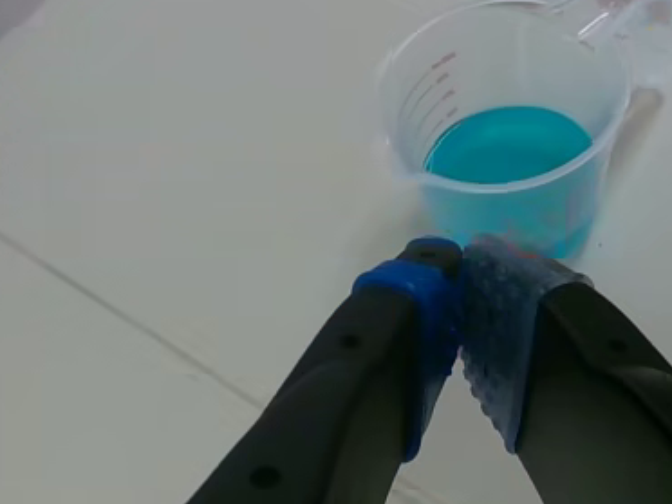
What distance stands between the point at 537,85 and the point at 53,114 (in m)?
0.29

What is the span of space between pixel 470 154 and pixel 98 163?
0.699 feet

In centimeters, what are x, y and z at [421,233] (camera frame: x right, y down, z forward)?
(4.0, -0.8, 32.9)

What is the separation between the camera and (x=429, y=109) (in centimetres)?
30.6

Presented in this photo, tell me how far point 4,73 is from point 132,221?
17.1 cm

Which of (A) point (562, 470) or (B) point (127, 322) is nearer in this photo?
(A) point (562, 470)

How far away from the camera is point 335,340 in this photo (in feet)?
0.28

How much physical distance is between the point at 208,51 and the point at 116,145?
79 millimetres

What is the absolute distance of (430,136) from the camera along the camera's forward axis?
0.32 meters

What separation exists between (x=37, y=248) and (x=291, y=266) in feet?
0.48

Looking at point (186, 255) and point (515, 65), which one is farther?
point (186, 255)

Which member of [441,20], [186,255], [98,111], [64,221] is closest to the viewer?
[441,20]

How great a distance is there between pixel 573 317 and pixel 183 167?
0.33 m

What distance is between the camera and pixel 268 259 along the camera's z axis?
0.35 m

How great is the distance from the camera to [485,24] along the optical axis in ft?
0.94

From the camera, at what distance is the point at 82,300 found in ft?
1.20

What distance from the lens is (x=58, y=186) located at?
0.41 meters

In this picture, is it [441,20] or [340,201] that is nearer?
[441,20]

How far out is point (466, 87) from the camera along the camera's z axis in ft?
1.02

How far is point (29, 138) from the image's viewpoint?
0.44 metres

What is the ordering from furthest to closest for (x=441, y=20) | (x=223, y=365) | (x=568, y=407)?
(x=223, y=365) → (x=441, y=20) → (x=568, y=407)

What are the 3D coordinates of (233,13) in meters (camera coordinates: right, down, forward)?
(-0.063, -0.148, 0.445)

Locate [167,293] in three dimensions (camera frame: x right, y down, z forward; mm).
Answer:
(-81, 20, 353)
